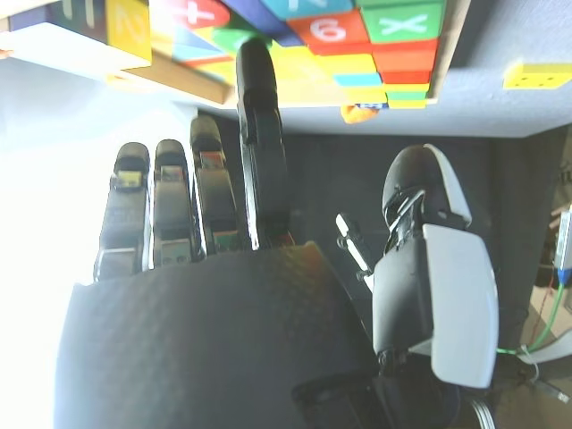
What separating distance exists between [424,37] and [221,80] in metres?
0.24

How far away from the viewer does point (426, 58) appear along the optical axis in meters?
0.14

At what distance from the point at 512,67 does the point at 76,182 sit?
0.53 metres

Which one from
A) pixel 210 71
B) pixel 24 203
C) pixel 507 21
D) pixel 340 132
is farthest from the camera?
pixel 340 132

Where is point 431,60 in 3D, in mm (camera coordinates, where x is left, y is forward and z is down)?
(-74, 144, -85)

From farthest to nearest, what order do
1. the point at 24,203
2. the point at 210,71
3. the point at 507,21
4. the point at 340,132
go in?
1. the point at 340,132
2. the point at 24,203
3. the point at 210,71
4. the point at 507,21

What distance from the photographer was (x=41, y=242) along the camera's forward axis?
1.255ft

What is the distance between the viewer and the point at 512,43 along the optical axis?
19.3 centimetres

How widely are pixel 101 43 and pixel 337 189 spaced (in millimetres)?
663

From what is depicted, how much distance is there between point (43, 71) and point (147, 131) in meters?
0.14

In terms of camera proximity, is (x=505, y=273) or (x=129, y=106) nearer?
(x=129, y=106)

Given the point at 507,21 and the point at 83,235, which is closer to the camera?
the point at 507,21

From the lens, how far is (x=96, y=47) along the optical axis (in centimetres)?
15.1

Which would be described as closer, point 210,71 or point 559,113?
point 210,71

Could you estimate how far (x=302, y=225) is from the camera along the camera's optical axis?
31.51 inches

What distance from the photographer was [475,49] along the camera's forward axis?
0.686 feet

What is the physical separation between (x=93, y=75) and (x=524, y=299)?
1.20 m

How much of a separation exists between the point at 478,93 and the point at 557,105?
4.67 inches

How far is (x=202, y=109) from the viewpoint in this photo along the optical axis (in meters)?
0.50

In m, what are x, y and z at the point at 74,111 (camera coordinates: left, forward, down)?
(0.300, 0.383, -0.156)

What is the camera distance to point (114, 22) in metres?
0.15

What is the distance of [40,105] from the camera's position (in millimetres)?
358

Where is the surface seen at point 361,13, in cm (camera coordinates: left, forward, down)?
(-2.7, 10.4, -7.9)
